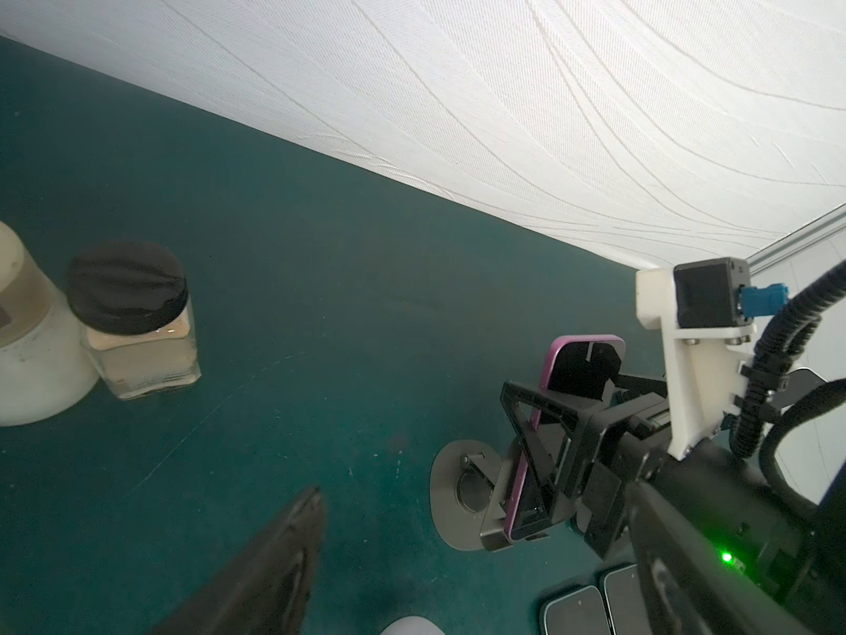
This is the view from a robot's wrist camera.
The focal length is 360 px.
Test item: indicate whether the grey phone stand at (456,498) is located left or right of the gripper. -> left
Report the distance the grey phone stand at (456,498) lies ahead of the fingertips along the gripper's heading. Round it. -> 14cm
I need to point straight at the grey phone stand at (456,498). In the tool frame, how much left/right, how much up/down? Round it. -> left: 1cm; down: 19cm
